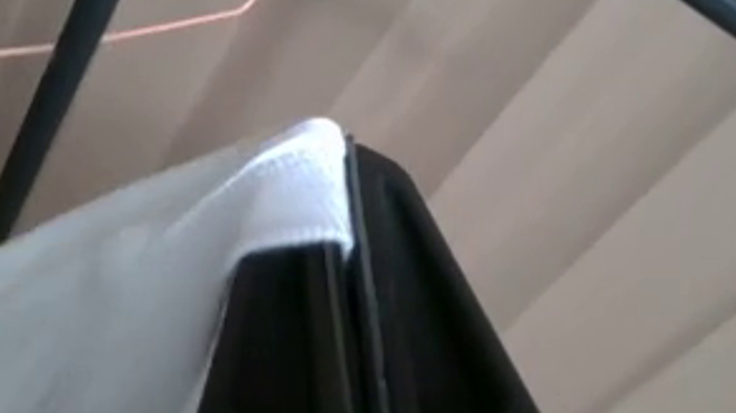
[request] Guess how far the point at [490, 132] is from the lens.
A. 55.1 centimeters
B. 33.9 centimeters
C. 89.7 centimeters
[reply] C
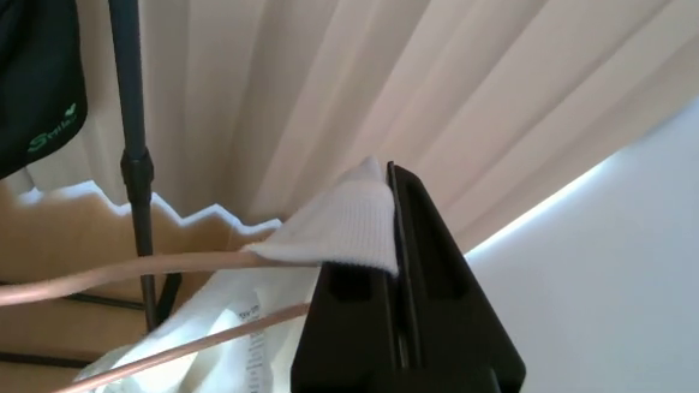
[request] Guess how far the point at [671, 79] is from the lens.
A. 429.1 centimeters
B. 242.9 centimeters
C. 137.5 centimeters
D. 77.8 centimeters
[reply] D
